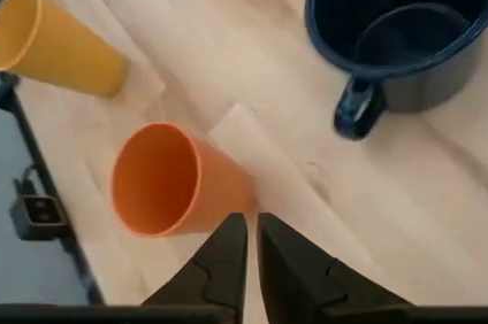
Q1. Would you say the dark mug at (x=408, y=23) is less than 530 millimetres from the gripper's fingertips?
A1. yes

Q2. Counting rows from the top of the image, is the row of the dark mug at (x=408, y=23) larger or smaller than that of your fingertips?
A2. The row number is smaller for the dark mug at (x=408, y=23).

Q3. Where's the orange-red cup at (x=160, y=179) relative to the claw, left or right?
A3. Confirmed: left.

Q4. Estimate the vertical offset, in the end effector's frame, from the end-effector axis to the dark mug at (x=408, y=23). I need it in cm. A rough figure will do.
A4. Move the gripper 6 centimetres up.

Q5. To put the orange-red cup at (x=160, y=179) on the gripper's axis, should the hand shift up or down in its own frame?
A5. Shift down.

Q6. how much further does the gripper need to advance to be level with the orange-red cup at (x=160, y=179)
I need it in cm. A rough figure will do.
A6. Around 18 centimetres to go.

